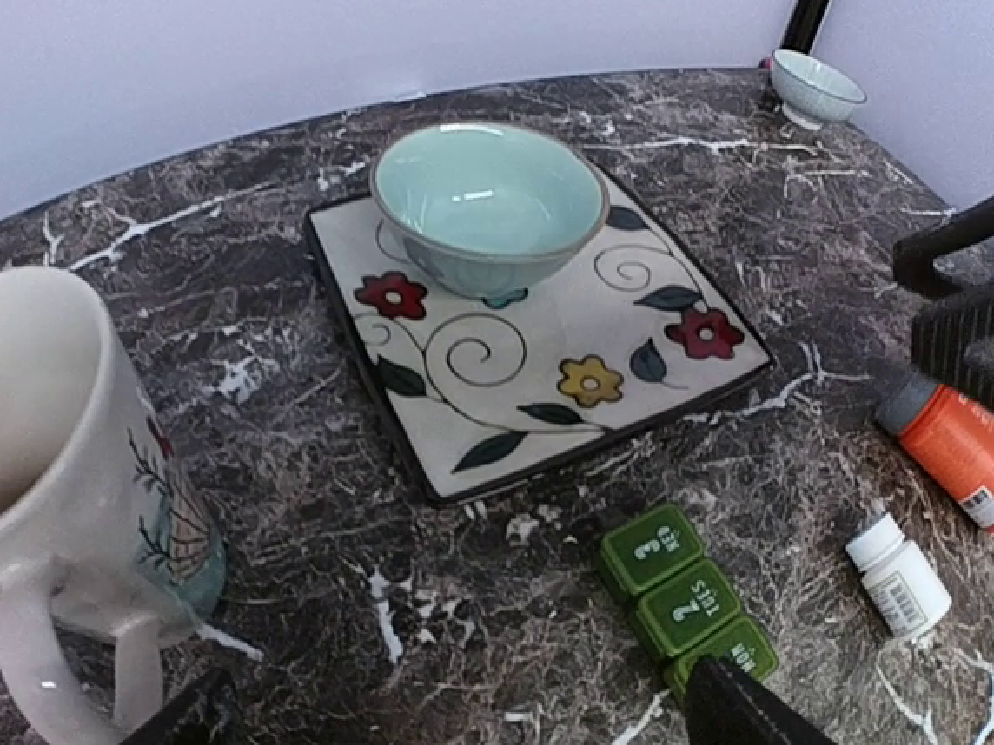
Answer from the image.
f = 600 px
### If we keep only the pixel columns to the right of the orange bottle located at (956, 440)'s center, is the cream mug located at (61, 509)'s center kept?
No.

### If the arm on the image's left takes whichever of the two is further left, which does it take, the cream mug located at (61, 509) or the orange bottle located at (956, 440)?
The cream mug.

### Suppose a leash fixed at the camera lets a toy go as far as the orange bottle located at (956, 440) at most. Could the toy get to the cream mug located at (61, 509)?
Yes.

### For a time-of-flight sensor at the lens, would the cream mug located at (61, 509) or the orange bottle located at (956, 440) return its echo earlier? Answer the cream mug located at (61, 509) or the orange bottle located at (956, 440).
The cream mug.

